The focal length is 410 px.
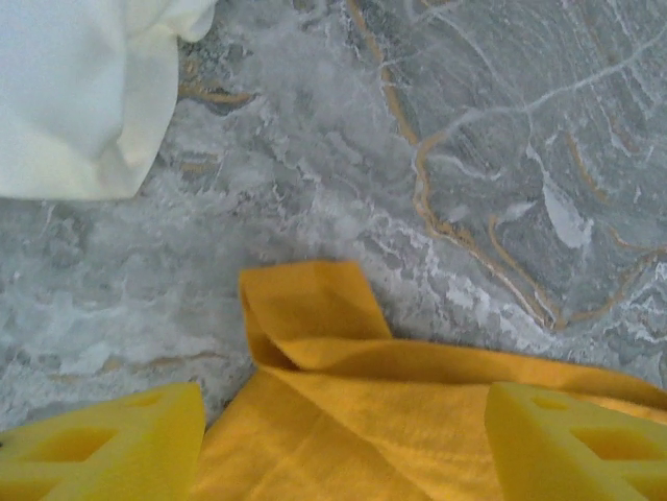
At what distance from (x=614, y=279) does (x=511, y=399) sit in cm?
10.2

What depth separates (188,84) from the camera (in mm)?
116

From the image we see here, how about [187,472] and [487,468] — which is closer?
[187,472]

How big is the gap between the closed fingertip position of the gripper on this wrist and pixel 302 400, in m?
0.038

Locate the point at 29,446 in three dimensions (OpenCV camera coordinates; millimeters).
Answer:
(-49, 31, 64)

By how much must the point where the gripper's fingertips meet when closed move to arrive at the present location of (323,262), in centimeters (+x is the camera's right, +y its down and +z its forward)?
(-0.6, -3.2, 3.2)

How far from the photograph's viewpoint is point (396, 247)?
5.25 inches

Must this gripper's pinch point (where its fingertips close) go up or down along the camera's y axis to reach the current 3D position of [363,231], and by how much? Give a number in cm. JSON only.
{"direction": "up", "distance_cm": 4.1}

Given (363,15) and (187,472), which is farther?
(363,15)

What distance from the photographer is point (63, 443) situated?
0.069 metres

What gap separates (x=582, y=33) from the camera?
142 mm

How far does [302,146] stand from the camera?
0.125 metres

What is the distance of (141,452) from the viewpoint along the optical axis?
6.7 cm

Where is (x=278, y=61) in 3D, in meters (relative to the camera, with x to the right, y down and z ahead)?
(-0.018, -0.057, 0.121)

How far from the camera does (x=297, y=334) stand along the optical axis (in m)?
0.118

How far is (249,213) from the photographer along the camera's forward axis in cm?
12.3

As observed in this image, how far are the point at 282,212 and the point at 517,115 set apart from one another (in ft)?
0.284

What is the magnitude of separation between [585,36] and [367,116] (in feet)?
0.281

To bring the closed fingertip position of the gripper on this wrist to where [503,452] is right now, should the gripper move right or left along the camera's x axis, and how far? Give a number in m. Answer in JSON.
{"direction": "right", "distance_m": 0.033}

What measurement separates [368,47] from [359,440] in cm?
12.4

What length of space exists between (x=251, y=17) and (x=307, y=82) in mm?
24

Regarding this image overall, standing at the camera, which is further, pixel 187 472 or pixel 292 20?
pixel 292 20

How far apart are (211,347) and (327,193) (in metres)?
0.059

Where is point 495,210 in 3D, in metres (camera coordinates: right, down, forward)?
(0.054, -0.014, 0.140)

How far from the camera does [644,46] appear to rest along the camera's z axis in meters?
0.147
